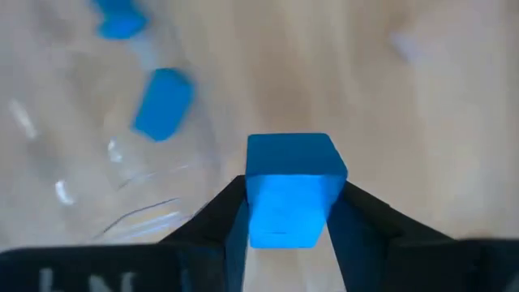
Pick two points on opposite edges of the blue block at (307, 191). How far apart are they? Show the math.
Real size ≈ 3.0 cm
Edge pixels: (246, 191), (341, 191)
Size in the image = 341 - 246 = 95 px
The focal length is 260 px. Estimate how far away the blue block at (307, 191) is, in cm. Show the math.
Depth = focal length × real size / size in the image = 260 × 3.0 / 95 = 8.2 cm
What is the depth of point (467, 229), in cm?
26.2
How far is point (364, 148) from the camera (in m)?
0.25
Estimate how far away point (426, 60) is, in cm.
22.0
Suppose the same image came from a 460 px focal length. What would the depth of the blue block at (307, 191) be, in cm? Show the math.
Depth = focal length × real size / size in the image = 460 × 3.0 / 95 = 14.5 cm
